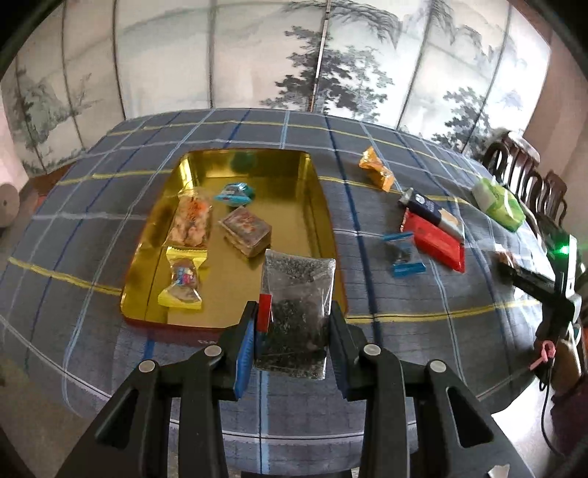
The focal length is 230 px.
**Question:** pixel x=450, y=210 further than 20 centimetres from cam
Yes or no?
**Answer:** yes

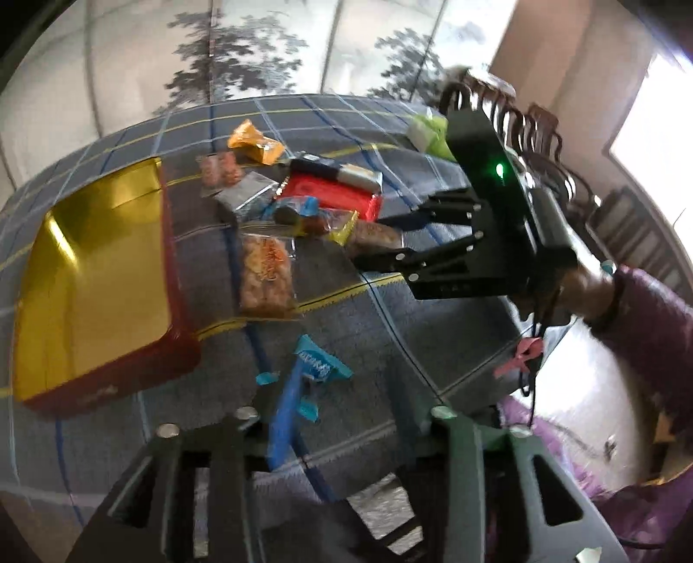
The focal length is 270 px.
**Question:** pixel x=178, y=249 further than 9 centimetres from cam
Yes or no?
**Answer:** yes

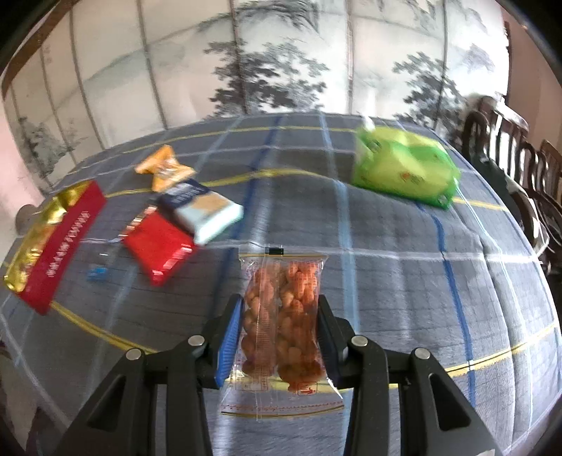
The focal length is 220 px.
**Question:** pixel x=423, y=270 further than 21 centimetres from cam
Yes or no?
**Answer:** no

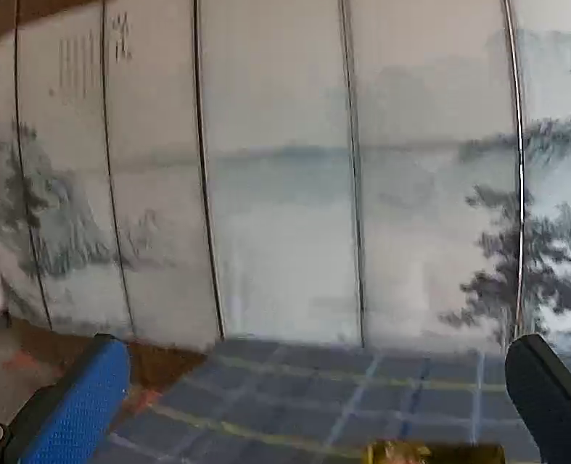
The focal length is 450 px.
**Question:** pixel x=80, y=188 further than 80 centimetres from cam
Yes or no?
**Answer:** yes

